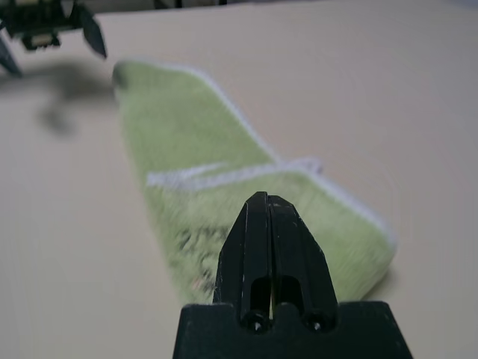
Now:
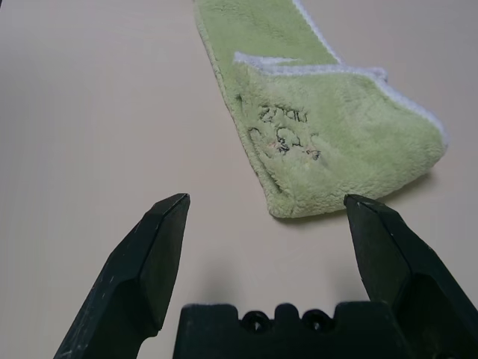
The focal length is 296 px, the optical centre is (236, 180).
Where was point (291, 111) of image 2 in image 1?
[217, 231]
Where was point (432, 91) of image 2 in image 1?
[377, 158]
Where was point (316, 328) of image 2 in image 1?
on the gripper
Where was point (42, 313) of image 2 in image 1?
out of view
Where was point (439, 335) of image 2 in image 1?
on the gripper
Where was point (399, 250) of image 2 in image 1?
on the gripper
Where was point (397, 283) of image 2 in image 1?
on the gripper
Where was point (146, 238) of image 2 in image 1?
on the gripper
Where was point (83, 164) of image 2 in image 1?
out of view
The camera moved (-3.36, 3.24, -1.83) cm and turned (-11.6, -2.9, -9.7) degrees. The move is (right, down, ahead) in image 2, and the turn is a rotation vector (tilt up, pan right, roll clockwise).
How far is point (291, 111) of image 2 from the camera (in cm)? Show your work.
Same point in image 1: (217, 231)
Lens distortion: small
With the camera's turn undone = (217, 231) rotated by (11.6, 2.9, 9.7) degrees = (229, 168)
Parallax in x = 229 - 291 = -62 px
Pixels from centre = 229 - 236 = -7 px
Depth = (focal length × move right - pixels from centre × move ahead) / parallax = (296 × (-3.36) - (-7) × (-1.83)) / (-62) = (-994.56 - 12.81) / (-62) = -1007.37 / (-62) = 16.2 cm
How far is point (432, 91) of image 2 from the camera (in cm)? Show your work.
Same point in image 1: (377, 158)
Lens distortion: small
With the camera's turn undone = (377, 158) rotated by (11.6, 2.9, 9.7) degrees = (407, 122)
Parallax in y = 122 - 91 = 31 px
Pixels from centre = 122 - 180 = -58 px
Depth = (focal length × move down - pixels from centre × move ahead) / parallax = (296 × 3.24 - (-58) × (-1.83)) / 31 = (959.04 - 106.14) / 31 = 852.9 / 31 = 27.5 cm
